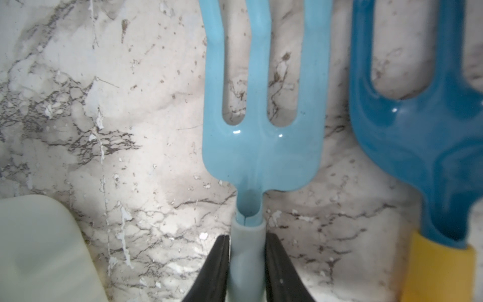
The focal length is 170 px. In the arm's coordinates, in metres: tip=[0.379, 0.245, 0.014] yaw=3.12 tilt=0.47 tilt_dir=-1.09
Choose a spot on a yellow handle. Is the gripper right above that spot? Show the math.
Yellow handle: pixel (440, 277)
Where the gripper would land: (242, 246)
Gap right in the picture ≈ 0.082 m
Gap up in the picture ≈ 0.006 m (measured in the arm's xy plane; from this camera angle, the point appears below the landing spot)
Picture right, in the arm's axes = (cos(yaw), sin(yaw)) = (cos(3.12), sin(3.12)) = (-1.000, 0.022)
Picture up, in the arm's axes = (-sin(yaw), cos(yaw)) = (-0.022, -1.000)
Move = gap right × picture right + gap up × picture up = 0.082 × (-1.000, 0.022) + 0.006 × (-0.022, -1.000) = (-0.082, -0.004) m
Goal = tip + move = (0.379, 0.245) + (-0.082, -0.004) = (0.297, 0.241) m
Distance to move = √((-0.082)² + (-0.004)²) = 0.082 m
Lined up (within 0.02 m)? 0.082 ≥ 0.02, so no
